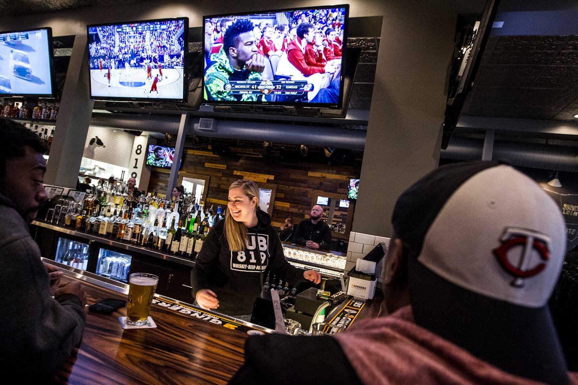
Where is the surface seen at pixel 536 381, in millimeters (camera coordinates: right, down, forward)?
(296, 225, 422)

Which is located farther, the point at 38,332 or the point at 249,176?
the point at 249,176

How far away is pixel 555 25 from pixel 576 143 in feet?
15.3

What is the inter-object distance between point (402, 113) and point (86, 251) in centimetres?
384

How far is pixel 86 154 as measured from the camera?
9.23 meters

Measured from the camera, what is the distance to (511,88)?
4918 millimetres

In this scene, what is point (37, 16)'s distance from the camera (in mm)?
5238

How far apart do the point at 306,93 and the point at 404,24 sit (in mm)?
1079

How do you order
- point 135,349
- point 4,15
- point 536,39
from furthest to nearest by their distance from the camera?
point 4,15 → point 536,39 → point 135,349

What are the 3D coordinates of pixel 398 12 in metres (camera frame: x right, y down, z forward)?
(1.01, -1.65, 3.26)

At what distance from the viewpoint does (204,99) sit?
380 centimetres

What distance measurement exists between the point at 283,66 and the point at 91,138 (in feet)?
25.7

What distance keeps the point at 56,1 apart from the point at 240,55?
10.3 feet

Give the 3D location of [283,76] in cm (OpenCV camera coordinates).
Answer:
(-6, -112, 342)

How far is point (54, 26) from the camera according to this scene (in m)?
5.06

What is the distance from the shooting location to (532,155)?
5941 mm

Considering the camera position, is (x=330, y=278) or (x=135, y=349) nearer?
(x=135, y=349)

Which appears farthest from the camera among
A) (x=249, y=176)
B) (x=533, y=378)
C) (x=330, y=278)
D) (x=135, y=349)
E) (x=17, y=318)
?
(x=249, y=176)

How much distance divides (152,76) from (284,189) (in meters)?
5.76

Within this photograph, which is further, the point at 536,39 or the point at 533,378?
the point at 536,39

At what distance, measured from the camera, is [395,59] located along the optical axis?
3.24 m

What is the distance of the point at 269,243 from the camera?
101 inches

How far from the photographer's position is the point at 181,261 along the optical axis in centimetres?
340
